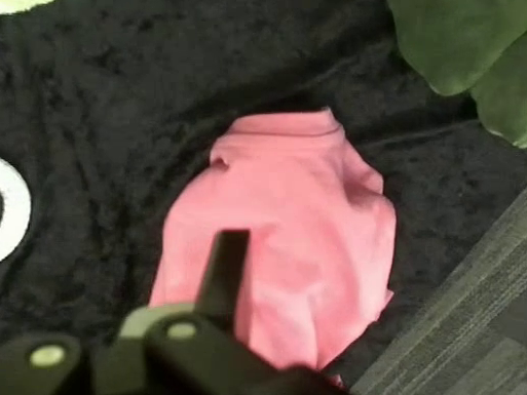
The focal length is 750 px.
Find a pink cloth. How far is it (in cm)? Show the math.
Location: (290, 187)
Edge pixels: (191, 183), (387, 280)
Apparent span = sqrt((387 - 191)**2 + (280 - 183)**2) = 219 px
Actual span ~ 11.9 cm
Distance from the camera = focal length * actual span / apparent span = 750 * 11.9 / 219 = 40.8 cm
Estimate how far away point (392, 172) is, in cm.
44.5
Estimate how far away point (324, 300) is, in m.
0.41
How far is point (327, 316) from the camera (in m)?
0.42
